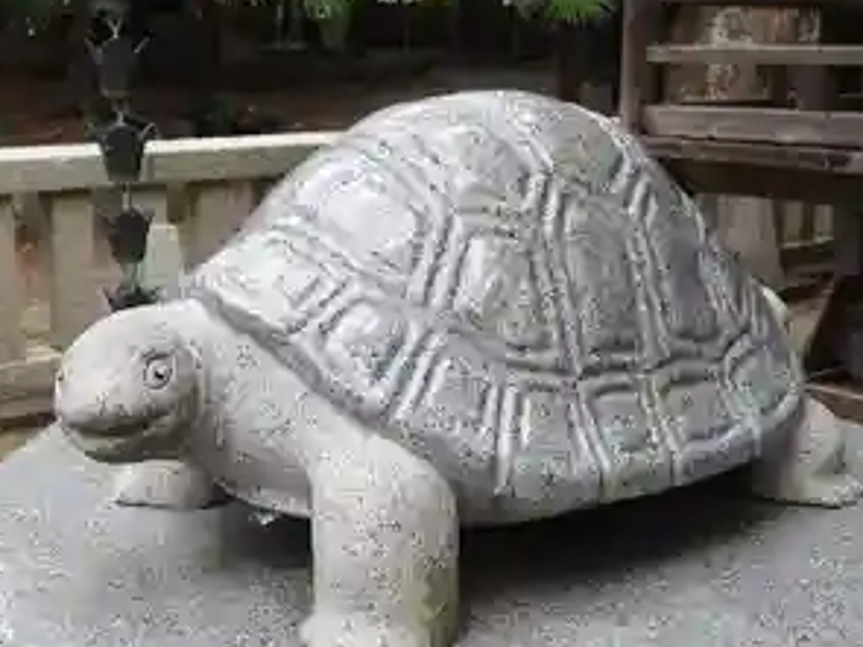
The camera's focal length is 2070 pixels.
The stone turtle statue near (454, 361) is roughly 45 cm across.
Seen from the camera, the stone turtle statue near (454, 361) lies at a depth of 172 cm.
